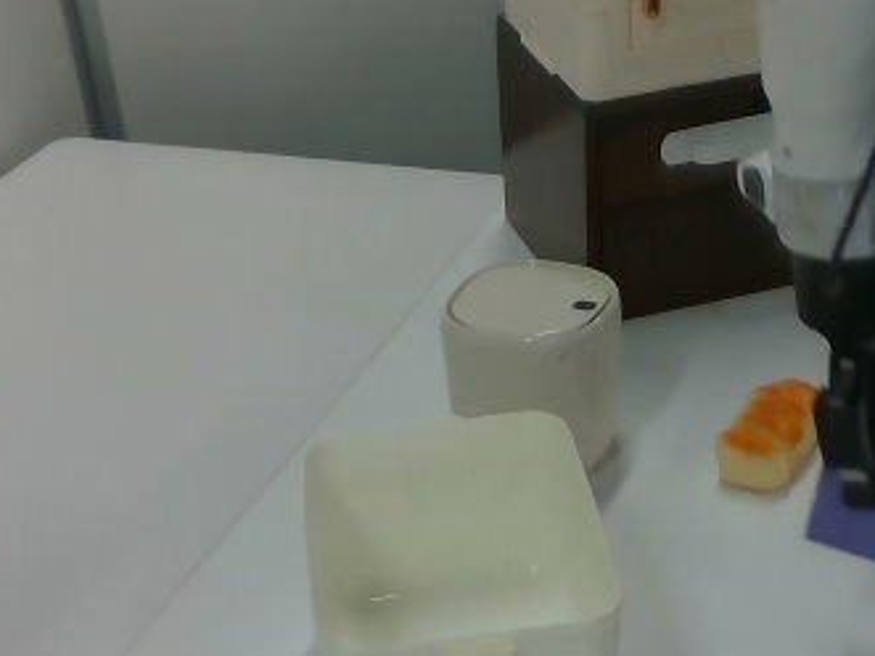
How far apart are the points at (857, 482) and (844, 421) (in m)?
0.068
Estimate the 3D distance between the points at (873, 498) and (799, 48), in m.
0.293
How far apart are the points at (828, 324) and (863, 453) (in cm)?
7.9
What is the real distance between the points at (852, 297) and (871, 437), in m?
0.096
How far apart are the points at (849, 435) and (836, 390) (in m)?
0.028
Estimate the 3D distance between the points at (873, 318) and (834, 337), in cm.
2.6
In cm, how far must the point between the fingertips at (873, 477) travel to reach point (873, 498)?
3.3
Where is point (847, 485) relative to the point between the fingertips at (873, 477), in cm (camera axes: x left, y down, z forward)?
2.5, 0.6, -3.6
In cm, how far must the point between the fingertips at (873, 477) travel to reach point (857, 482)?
4.5
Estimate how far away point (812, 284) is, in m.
0.923
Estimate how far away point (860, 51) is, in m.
0.821
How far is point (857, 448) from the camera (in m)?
0.945
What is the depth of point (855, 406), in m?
0.922
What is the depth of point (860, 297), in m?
0.911
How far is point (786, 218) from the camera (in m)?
0.905
